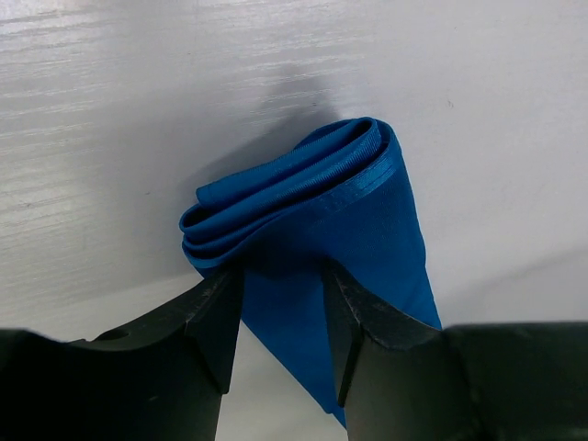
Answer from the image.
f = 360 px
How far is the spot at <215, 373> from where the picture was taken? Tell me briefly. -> Looks like 9.5 centimetres.
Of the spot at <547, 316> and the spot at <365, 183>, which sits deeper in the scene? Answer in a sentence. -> The spot at <547, 316>, it's more distant.
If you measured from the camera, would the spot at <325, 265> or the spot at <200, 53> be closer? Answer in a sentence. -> The spot at <200, 53> sits closer.
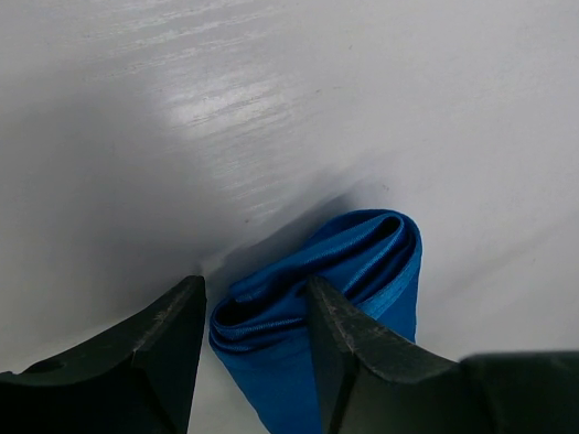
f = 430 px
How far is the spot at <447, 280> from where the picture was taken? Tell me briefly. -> Looks like 24.1 centimetres.
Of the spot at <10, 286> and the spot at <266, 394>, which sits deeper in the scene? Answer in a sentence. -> The spot at <266, 394>, it's more distant.
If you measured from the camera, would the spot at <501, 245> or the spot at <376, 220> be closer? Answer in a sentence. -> The spot at <376, 220> sits closer.
